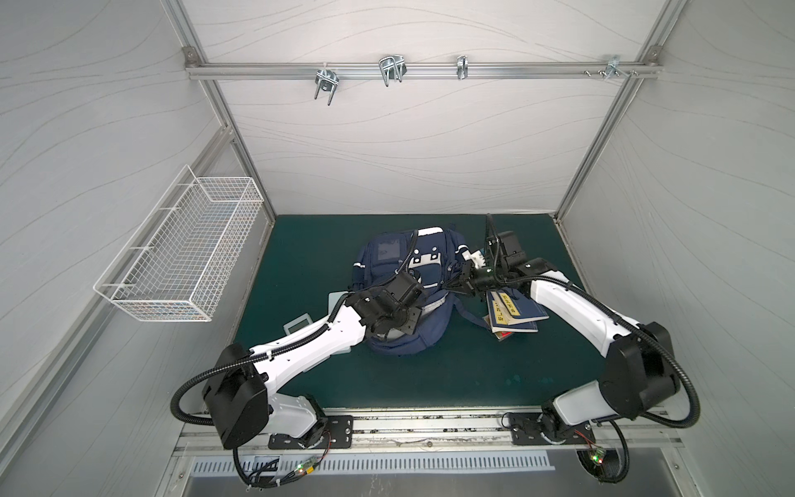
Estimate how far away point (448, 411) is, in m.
0.794
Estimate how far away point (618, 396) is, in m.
0.466
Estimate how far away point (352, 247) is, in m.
1.105
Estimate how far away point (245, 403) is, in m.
0.394
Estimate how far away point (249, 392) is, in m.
0.399
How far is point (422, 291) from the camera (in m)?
0.634
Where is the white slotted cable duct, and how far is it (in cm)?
(535, 458), 72.5 cm
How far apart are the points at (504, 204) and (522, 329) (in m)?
0.540
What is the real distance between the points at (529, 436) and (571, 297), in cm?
43.3
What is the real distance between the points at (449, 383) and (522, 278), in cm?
40.2
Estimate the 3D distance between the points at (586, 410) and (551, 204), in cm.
86.0
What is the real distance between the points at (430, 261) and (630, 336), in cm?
57.6
